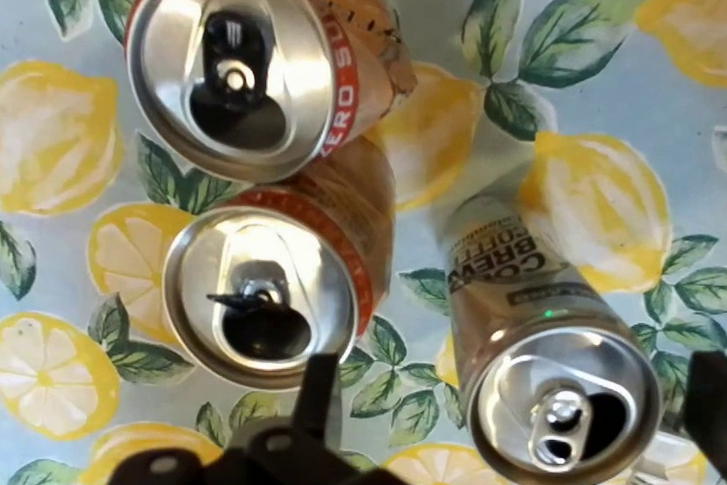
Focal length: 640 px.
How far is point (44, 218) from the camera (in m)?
0.325
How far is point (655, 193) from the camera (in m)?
0.307
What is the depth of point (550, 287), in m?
0.193
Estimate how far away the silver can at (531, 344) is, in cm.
18.7
